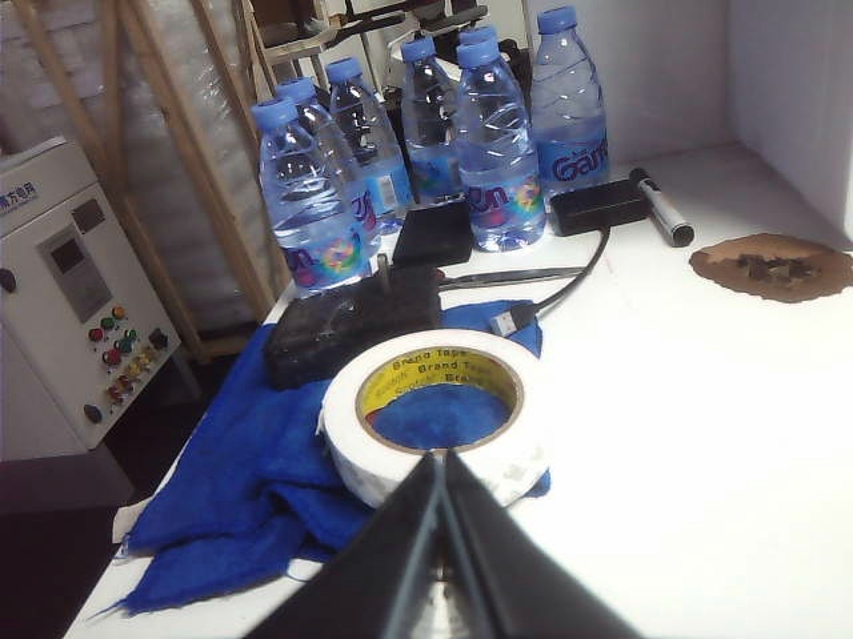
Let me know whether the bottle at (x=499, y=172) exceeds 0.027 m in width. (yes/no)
yes
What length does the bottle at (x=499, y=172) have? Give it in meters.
0.166 m
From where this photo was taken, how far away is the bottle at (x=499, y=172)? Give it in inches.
19.3 in
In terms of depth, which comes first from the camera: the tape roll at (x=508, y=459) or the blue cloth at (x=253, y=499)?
the tape roll
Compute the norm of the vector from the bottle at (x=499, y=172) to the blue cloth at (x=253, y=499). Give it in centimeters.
31.1 cm
